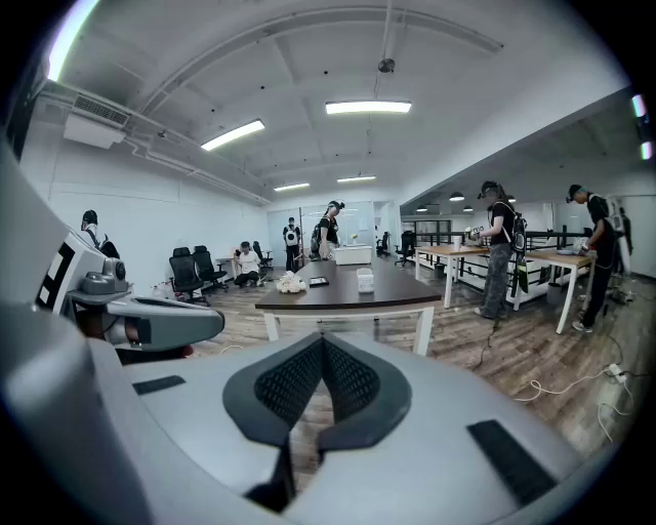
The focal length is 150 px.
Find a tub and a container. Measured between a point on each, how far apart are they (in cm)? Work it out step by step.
Tub: pixel (358, 255), depth ≈ 139.4 cm
Container: pixel (366, 279), depth ≈ 68.2 cm
Gap in the image plane ≈ 16.4 cm
Depth gap = 139.4 - 68.2 = 71.2 cm
Total distance = √(gap in the image plane² + depth gap²) = √(16.4² + 71.2²) = 73.1 cm
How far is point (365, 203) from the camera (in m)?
5.355
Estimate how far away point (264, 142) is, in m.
3.375
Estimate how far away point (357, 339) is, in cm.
9.4
